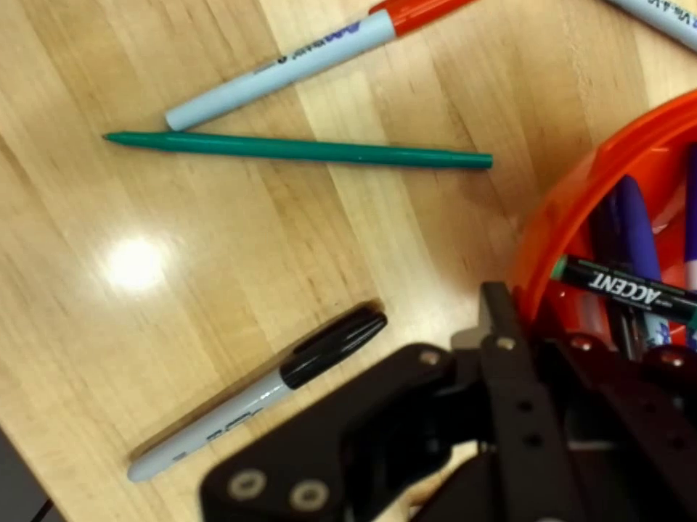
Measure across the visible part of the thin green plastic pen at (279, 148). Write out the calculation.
Actual size ≈ 14.9 cm
Endpoints: (104, 137), (491, 163)
Apparent size = √((491 − 104)² + (163 − 137)²) = 388 px
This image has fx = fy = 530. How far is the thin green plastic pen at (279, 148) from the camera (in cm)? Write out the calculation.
Distance = focal length × actual size / apparent size = 530 × 14.9 / 388 = 20.4 cm
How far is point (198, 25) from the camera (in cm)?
19.7
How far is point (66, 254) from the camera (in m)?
0.216
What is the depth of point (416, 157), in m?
0.214
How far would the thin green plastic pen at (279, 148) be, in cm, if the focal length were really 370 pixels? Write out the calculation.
Distance = focal length × actual size / apparent size = 370 × 14.9 / 388 = 14.2 cm
